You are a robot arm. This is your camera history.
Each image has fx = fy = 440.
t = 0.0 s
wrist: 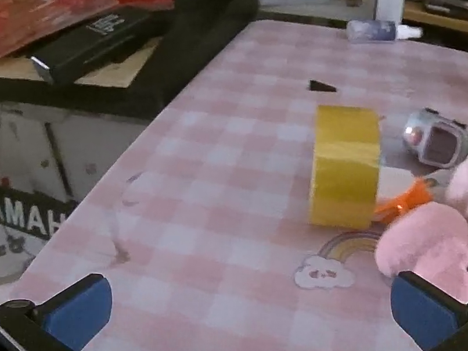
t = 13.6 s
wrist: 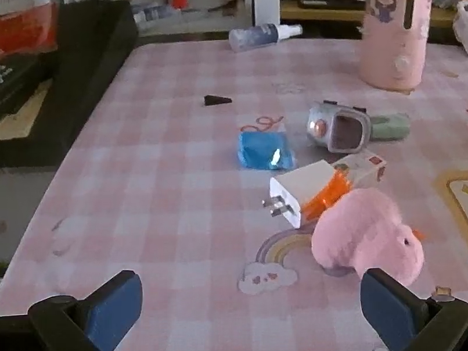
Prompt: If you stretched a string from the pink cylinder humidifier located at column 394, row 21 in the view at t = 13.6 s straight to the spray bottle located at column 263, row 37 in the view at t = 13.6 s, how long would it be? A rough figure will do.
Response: 9 inches.

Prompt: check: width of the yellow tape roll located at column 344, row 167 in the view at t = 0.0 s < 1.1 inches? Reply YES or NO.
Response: NO.

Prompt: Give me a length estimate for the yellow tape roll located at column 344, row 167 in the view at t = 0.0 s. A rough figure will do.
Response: 3 inches.

